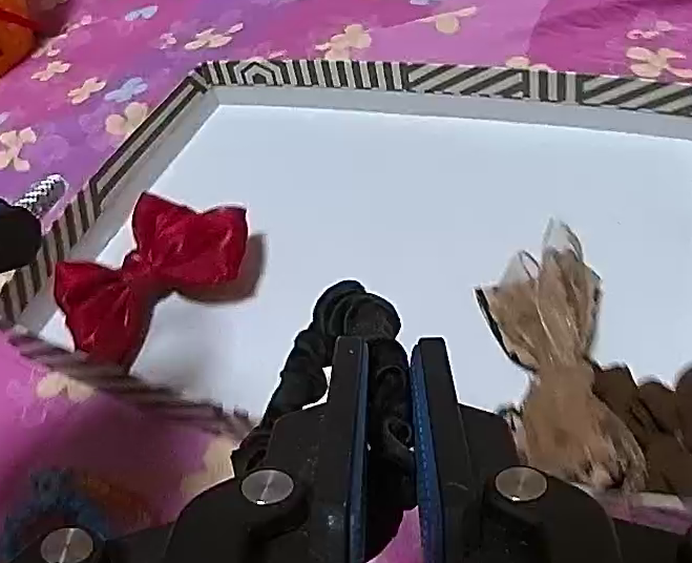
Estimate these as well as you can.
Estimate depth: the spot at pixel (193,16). Roughly 22.3 inches from the viewpoint.
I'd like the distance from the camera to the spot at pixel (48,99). The camera is 20.4 inches from the spot at pixel (48,99).
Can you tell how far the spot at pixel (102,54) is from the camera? The depth is 21.9 inches.
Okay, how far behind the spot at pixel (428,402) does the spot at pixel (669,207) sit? 7.5 inches behind.
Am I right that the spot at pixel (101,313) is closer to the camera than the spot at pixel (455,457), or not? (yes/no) No
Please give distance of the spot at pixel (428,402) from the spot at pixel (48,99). The distance is about 21.0 inches.
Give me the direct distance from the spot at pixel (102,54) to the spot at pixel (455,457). Around 22.9 inches.
